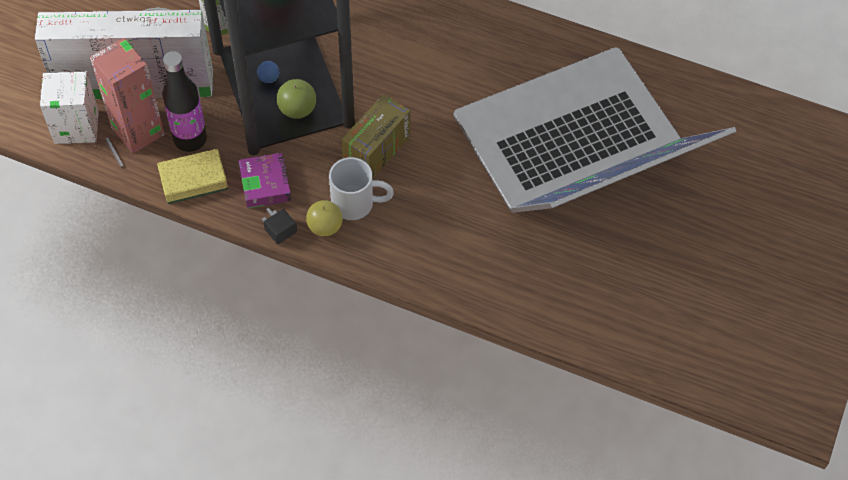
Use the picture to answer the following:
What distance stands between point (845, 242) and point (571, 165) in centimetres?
48.8

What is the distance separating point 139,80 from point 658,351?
38.21 inches

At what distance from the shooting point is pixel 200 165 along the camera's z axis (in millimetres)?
2484

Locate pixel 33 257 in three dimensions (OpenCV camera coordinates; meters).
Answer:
(-0.854, 0.038, 3.134)

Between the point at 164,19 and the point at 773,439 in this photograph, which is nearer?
the point at 773,439

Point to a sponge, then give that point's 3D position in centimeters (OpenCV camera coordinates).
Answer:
[192,176], at (-39.9, -11.0, 247.2)

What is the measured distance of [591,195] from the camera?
250.2cm

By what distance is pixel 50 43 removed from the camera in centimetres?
244.3

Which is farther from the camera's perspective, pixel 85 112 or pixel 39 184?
pixel 39 184

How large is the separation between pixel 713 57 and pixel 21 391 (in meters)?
1.767

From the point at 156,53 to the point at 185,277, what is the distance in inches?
29.79

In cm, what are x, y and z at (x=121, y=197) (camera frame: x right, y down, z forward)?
(-52.8, -7.4, 250.1)

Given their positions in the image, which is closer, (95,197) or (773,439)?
(773,439)

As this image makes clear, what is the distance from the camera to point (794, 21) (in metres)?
3.497

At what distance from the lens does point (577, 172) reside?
2512mm

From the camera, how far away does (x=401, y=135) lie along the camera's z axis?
8.254 feet

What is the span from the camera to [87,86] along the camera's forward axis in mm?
2478

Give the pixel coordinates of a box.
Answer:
[139,29]

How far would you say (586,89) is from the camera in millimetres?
2602
